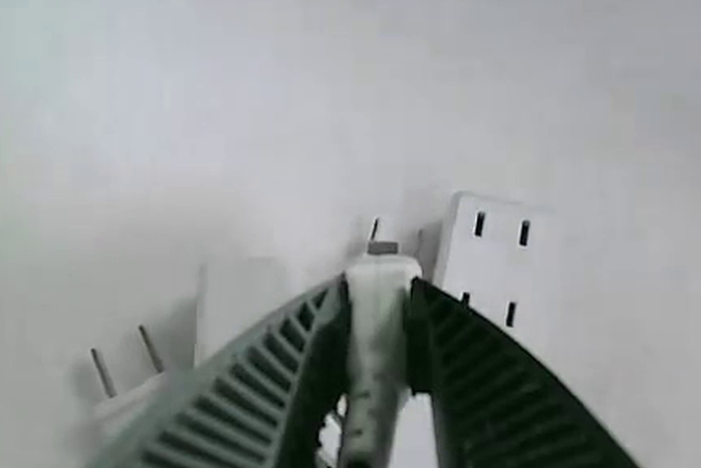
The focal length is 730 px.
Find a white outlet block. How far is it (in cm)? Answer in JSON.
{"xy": [495, 257], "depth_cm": 18.4}
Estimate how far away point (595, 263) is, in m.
0.20
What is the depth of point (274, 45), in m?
0.22
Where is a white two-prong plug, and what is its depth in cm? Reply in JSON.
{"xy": [377, 281], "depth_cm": 13.1}
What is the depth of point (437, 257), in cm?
19.7
